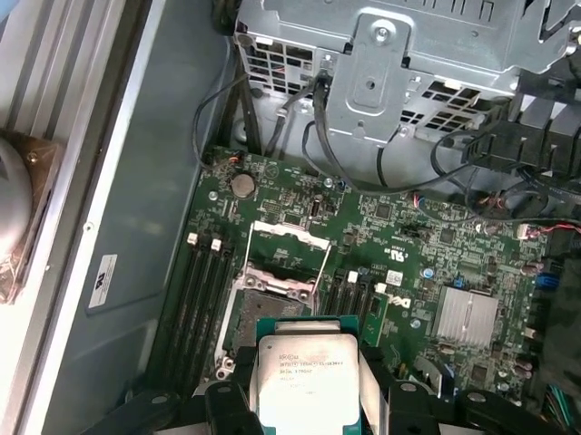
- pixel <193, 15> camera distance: 22.9cm
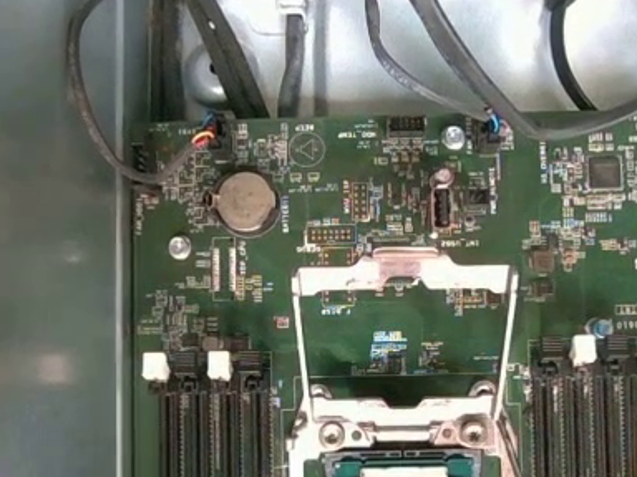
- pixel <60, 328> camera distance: 18.4cm
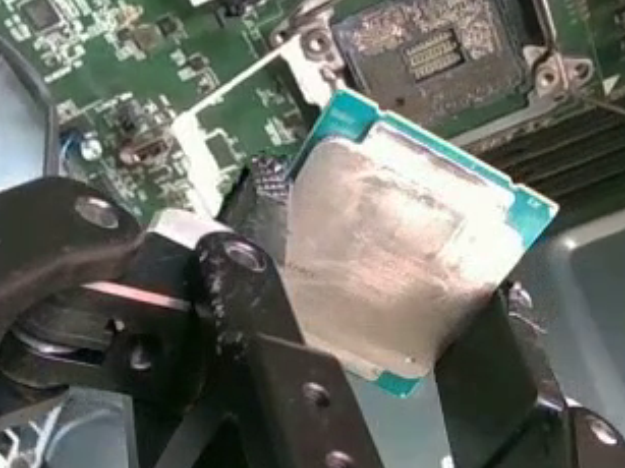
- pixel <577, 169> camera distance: 31.9cm
